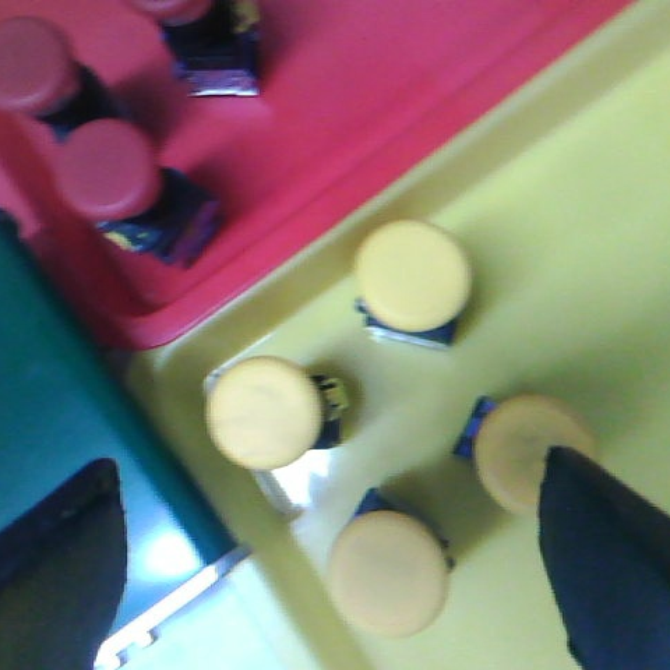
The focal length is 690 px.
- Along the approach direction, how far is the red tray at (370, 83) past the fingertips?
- Something like 9.3 inches.
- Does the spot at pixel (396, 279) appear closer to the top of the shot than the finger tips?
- Yes.
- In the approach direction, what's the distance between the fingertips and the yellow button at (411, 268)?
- About 4.8 inches along the axis.
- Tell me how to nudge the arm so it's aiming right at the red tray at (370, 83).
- Needs 0.6 inches to the right and 2.4 inches up to point at the red tray at (370, 83).
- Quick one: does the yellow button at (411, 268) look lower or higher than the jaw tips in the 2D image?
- In the 2D image, the yellow button at (411, 268) appears higher than the jaw tips.
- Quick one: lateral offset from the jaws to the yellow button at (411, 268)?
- Roughly 0.9 inches to the right for the yellow button at (411, 268).
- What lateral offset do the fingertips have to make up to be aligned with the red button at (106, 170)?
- That's 3.2 inches to the left.
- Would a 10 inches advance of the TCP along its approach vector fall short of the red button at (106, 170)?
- no
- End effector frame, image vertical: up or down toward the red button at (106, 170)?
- Up, as the camera sees it.
